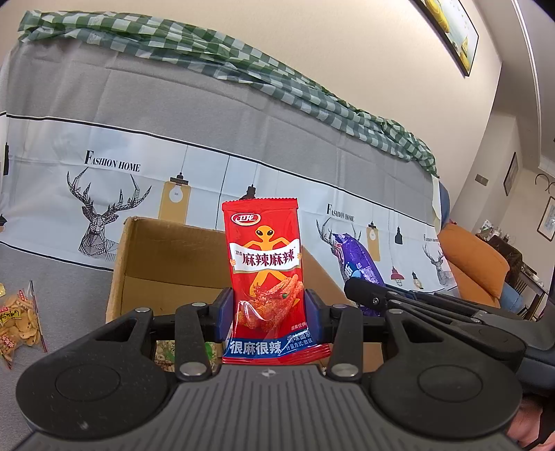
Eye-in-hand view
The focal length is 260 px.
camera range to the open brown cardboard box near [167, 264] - 35.0 centimeters
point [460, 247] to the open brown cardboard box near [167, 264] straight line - 130.5 centimeters
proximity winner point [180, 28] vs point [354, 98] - Point [180, 28]
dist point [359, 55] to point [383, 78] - 15.6 centimeters
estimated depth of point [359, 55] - 76.1 centimeters
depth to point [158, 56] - 41.1 centimeters
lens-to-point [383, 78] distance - 84.4 centimeters
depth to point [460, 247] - 104.3 centimeters
